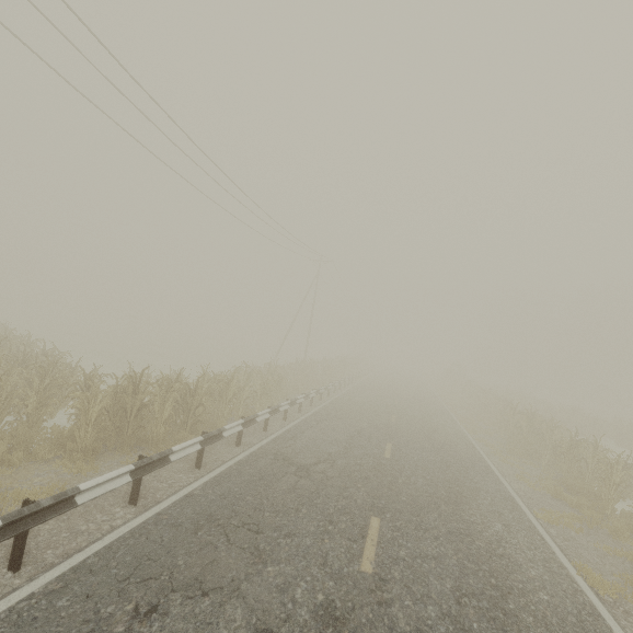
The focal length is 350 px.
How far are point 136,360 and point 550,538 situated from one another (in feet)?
92.3

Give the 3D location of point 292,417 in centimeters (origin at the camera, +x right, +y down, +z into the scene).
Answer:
(-97, 430, 1483)

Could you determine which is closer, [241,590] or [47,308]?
[241,590]

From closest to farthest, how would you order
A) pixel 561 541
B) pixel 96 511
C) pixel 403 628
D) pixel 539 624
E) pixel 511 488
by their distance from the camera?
pixel 403 628, pixel 539 624, pixel 96 511, pixel 561 541, pixel 511 488

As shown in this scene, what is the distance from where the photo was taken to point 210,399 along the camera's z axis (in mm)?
10871

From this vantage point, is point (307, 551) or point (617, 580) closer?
point (307, 551)

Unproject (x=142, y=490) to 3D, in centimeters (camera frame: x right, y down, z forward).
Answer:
(-340, 343, 698)

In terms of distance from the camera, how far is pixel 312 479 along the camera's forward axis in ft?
27.0

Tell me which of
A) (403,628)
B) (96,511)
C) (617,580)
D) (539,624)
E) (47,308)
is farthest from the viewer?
(47,308)

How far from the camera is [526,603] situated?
511 centimetres

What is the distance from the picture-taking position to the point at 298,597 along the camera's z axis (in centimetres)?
444

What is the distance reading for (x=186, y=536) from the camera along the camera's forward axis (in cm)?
541

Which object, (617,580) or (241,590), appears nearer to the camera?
(241,590)

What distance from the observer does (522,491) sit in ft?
34.9

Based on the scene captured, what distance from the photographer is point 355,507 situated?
23.4 feet

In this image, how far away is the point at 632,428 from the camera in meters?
24.4

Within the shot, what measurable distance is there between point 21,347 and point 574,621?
747 inches

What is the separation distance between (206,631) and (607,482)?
11717mm

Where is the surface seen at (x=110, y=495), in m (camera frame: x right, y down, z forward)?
(-3.82, 3.33, 6.59)

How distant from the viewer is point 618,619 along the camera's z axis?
5.40 m
